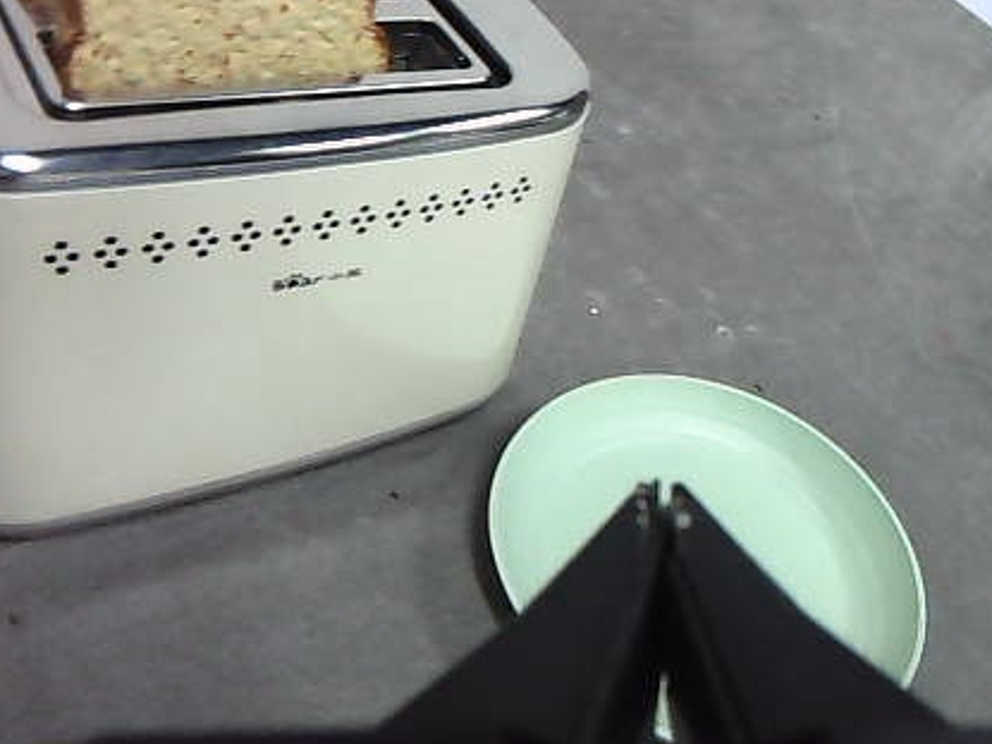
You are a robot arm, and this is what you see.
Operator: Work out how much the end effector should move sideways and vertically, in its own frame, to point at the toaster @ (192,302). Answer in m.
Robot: 0.155 meters to the left; 0.055 meters down.
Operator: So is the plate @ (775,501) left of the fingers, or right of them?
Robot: Right.
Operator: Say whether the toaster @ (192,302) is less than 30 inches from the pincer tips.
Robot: yes
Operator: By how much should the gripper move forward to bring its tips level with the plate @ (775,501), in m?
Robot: 0.347 meters.
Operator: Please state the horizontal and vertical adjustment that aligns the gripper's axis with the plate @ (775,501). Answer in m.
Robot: 0.056 meters to the right; 0.205 meters down.
